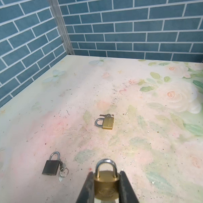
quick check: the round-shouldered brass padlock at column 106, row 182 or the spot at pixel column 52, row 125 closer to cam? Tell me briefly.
The round-shouldered brass padlock at column 106, row 182.
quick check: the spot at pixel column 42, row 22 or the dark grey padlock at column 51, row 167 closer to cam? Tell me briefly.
The dark grey padlock at column 51, row 167.
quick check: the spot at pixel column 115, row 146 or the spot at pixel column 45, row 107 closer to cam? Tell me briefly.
The spot at pixel column 115, row 146.
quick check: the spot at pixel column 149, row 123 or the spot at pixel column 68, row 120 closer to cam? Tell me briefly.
The spot at pixel column 149, row 123.
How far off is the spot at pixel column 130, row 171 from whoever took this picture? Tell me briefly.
Roughly 0.229 m.
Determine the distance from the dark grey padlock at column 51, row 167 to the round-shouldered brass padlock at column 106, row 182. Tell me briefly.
Looks like 0.235 m.
